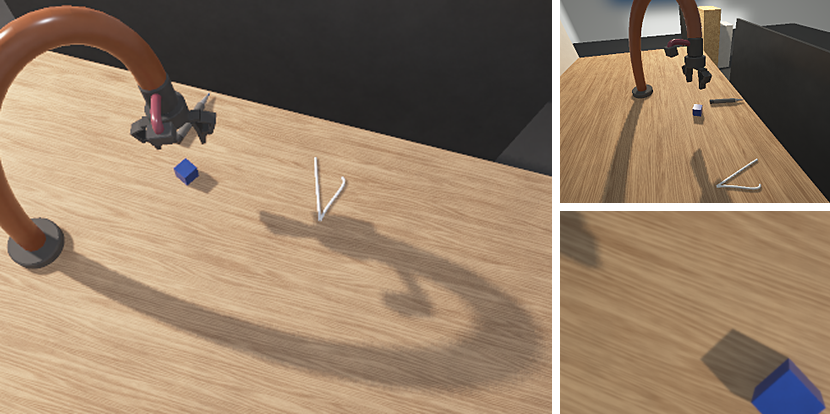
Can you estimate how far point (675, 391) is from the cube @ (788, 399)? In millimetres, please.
About 85 mm
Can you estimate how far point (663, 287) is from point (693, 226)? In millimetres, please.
About 46 mm
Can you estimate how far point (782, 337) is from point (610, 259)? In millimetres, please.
About 131 mm
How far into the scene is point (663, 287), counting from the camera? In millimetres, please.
About 250 mm
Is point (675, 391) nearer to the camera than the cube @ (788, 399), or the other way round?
The cube @ (788, 399)
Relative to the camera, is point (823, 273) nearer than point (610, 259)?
Yes
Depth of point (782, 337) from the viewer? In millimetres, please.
About 233 mm
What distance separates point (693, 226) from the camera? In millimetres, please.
About 241 mm
